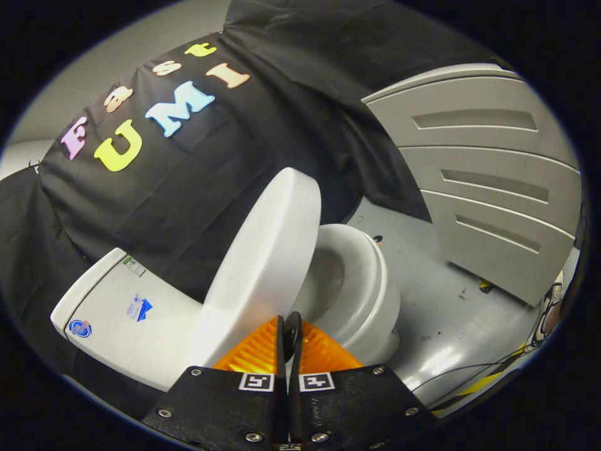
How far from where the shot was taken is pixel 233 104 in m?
0.88

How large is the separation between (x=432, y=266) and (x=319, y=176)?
2.432 feet

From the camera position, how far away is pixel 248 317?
0.12 m

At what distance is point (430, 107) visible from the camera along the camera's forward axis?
188 mm

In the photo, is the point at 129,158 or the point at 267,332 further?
the point at 129,158

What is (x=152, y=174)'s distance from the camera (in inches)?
32.12

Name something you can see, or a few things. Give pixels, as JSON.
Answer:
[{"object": "raised toilet lid", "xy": [267, 257]}]

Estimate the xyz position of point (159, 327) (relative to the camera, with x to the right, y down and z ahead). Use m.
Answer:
(-0.290, 0.240, 0.296)

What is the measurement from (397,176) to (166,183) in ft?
3.72

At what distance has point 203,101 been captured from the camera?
833 mm

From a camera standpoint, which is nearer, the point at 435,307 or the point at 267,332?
the point at 267,332

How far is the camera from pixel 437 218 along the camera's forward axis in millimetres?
383

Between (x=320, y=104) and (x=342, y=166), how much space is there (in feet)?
1.37

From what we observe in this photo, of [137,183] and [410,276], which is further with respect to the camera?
[137,183]

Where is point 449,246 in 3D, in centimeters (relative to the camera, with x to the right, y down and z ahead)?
(37.2, 5.5, 41.2)

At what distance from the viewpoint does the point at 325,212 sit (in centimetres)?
106.9

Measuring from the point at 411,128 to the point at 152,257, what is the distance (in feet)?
3.81

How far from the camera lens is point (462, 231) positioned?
0.33 m
